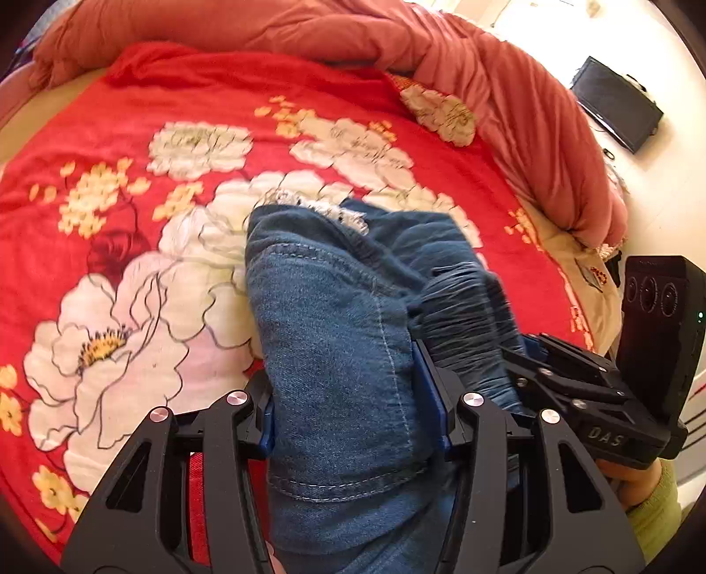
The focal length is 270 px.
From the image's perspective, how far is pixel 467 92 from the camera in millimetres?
455

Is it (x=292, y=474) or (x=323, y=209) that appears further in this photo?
(x=323, y=209)

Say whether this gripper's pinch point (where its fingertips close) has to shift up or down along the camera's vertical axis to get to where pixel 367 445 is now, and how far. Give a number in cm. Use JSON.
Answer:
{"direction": "down", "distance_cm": 2.1}

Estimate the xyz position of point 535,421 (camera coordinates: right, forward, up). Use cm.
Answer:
(5.8, 6.3, -4.3)

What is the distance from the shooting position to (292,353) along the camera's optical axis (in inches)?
3.48

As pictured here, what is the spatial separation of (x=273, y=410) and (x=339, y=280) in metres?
0.061

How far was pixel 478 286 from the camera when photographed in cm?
12.4

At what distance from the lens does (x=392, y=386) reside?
0.320 feet

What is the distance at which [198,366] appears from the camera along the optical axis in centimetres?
11.6

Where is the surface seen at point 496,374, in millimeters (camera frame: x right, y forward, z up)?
(66, 108, -42)

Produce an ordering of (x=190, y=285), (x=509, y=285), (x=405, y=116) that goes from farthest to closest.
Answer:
1. (x=405, y=116)
2. (x=509, y=285)
3. (x=190, y=285)

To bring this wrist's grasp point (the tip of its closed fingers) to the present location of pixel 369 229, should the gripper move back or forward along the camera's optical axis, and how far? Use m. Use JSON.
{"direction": "forward", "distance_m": 0.054}

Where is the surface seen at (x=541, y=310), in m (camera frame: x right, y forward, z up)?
(0.225, 0.267, -0.034)

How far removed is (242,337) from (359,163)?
0.236 meters

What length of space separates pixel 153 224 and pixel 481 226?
0.358m

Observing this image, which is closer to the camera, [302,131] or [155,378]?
[155,378]

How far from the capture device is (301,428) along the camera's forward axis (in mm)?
76

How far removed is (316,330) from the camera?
97mm

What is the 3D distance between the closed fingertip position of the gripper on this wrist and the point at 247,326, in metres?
0.059

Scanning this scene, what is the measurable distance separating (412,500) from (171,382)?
0.389ft

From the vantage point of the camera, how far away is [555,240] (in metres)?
0.472

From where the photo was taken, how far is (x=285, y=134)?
274 millimetres

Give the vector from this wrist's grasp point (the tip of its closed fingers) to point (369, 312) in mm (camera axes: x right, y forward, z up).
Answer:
(7, -14, 22)

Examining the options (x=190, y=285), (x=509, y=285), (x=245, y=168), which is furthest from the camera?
(x=509, y=285)

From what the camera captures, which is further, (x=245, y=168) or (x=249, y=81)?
(x=249, y=81)

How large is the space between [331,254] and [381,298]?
0.100ft

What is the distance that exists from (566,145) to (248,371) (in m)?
0.653
